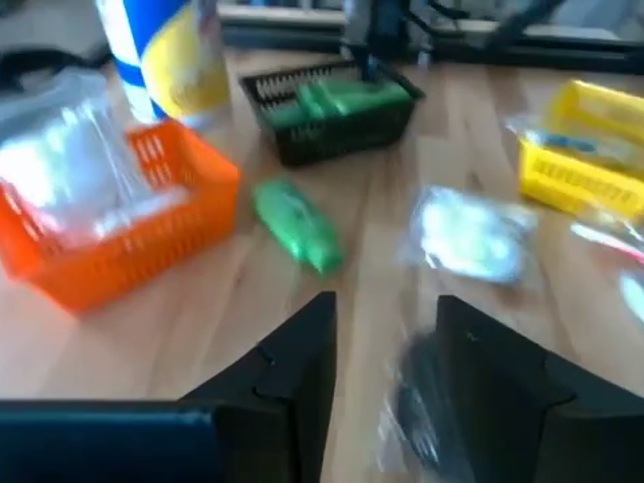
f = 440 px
(1) Which way would a fan aimed from the white crinkly packet near [472, 232] at the green tube push the air, right or left as seen by the camera?
Solution: left
(2) Which direction, right or left as seen in the image, should the green tube be nudged to get it closer to the white crinkly packet near [472, 232]?
Solution: right
